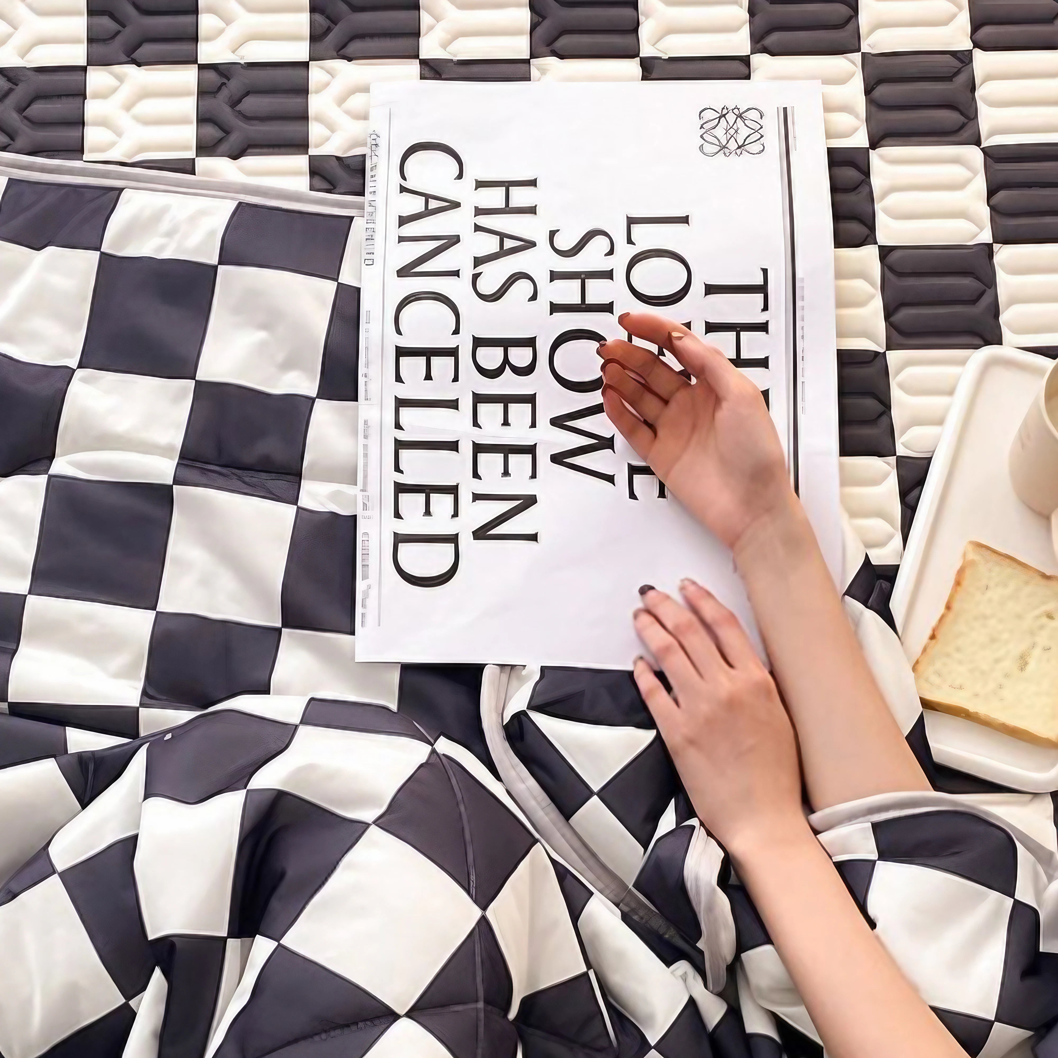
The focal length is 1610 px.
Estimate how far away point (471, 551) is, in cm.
101.5
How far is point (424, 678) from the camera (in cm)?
100.1
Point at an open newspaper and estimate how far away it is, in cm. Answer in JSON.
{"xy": [530, 331], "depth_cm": 103.6}
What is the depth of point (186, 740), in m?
0.895
